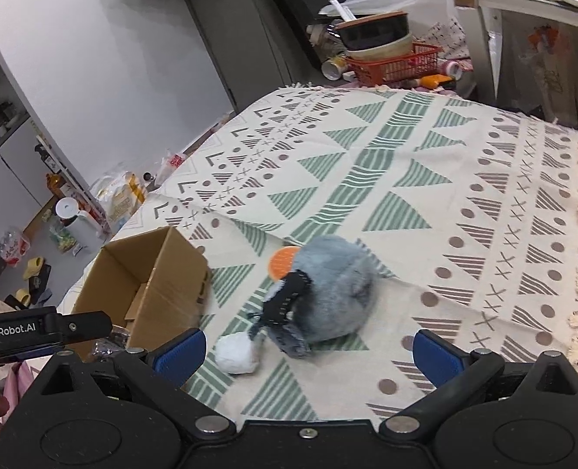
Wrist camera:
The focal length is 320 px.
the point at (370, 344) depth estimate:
28.0 centimetres
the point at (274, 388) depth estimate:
28.2 centimetres
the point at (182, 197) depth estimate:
57.0 centimetres
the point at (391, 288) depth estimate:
30.1 centimetres
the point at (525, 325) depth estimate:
22.4 centimetres
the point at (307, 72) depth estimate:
79.9 centimetres
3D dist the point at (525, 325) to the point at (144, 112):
158.3 centimetres
